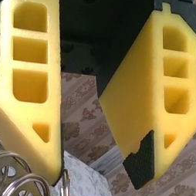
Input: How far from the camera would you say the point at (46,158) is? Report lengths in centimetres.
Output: 8.8
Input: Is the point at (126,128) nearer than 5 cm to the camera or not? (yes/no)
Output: no
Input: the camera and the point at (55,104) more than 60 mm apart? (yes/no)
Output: yes
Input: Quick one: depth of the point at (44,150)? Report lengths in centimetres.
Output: 8.8
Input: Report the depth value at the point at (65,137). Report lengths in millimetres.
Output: 869
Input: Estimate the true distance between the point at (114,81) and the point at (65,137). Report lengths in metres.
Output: 0.743
